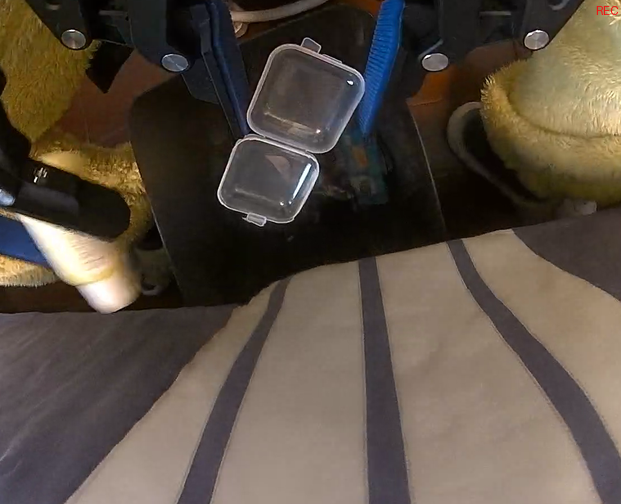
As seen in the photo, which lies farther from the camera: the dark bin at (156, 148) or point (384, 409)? dark bin at (156, 148)
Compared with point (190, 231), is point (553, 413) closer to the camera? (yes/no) yes
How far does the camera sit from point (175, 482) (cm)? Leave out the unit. 8.2
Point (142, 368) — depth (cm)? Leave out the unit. 15.0
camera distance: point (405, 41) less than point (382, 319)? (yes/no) yes
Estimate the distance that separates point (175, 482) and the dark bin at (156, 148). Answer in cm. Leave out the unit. 21.1
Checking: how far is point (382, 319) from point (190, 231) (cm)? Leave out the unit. 15.4
